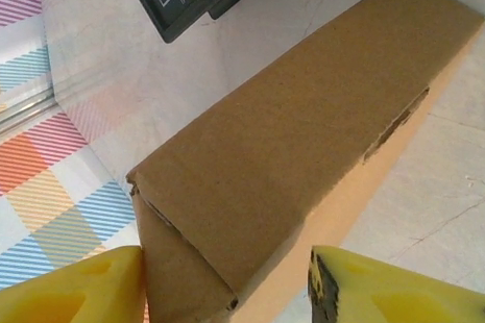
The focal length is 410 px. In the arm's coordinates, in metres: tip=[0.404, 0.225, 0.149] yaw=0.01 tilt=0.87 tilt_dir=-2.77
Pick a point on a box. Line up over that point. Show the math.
Box: pixel (271, 174)
Where the gripper would land: (225, 267)
Gap right in the picture ≈ -0.006 m (as if seen from straight overhead; perspective puts the point's pixel right of the landing spot)
Gap up in the picture ≈ 0.012 m
Picture right, in the arm's axes = (cos(yaw), sin(yaw)) = (cos(0.01), sin(0.01)) = (1.000, 0.010)
Picture up, in the arm's axes = (-sin(yaw), cos(yaw)) = (-0.010, 1.000)
Move = gap right * picture right + gap up * picture up = -0.006 * (1.000, 0.010) + 0.012 * (-0.010, 1.000) = (-0.006, 0.012) m
New position = tip + move = (0.404, 0.225) + (-0.006, 0.012) = (0.398, 0.237) m
Length of the move = sqrt((-0.006)^2 + 0.012^2) = 0.013 m
Lined up before the move (within 0.02 m)? 0.013 < 0.02, so yes
